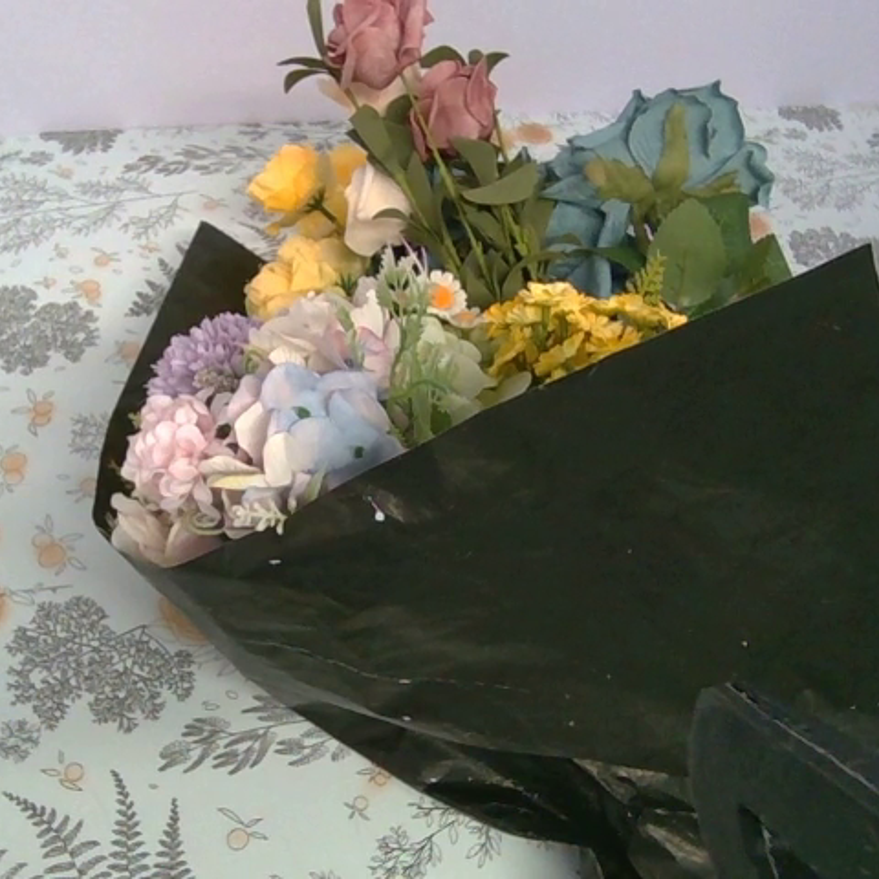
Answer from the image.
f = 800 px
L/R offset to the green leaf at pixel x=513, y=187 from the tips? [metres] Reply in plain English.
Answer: About 0.079 m right.
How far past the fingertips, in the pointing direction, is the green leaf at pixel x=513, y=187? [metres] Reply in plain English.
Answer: Around 0.299 m to go.
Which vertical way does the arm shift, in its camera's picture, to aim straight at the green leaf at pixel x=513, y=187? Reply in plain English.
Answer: Nudge it up.
